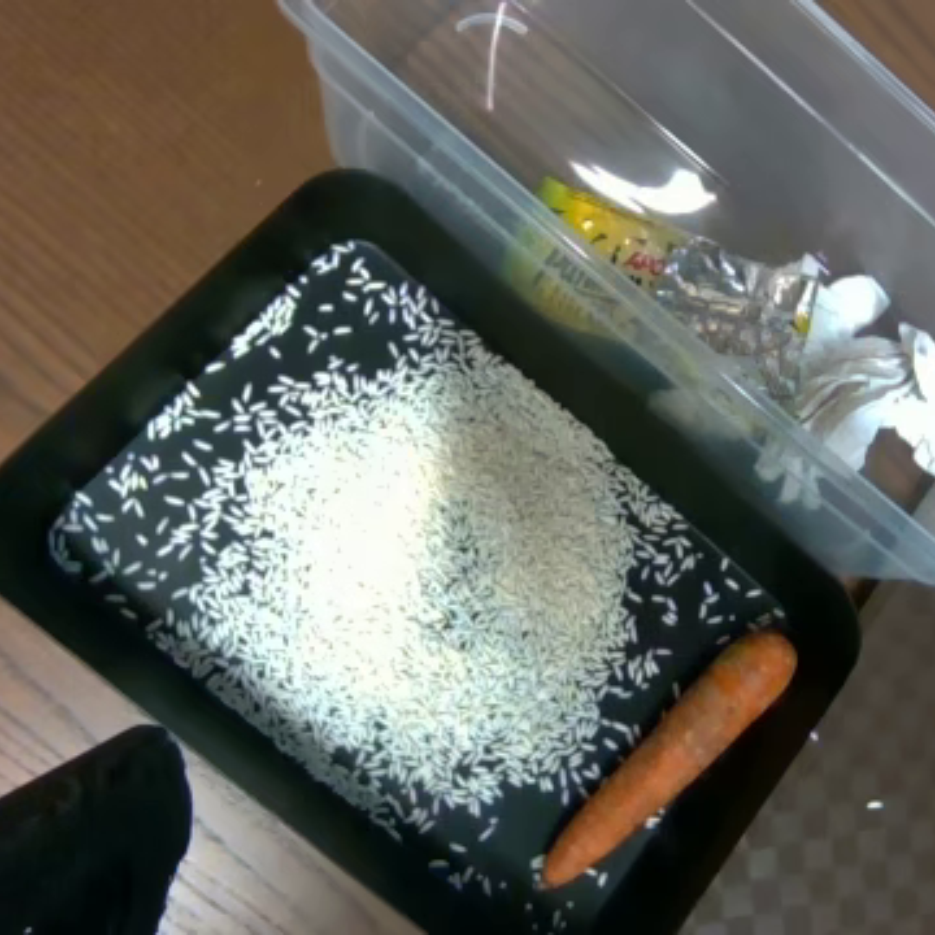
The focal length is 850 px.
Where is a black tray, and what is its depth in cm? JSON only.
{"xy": [346, 206], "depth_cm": 32.1}
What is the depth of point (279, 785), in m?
0.294
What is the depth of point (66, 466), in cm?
28.9
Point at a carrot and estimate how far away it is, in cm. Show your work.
Pixel: (733, 692)
Edge pixels: (542, 883), (785, 640)
Apparent span = √((785 − 542)² + (883 − 640)²) = 344 px
Actual span ≈ 12.8 cm
Depth = focal length × actual span / apparent span = 850 × 12.8 / 344 = 31.6 cm
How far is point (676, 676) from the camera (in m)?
0.341
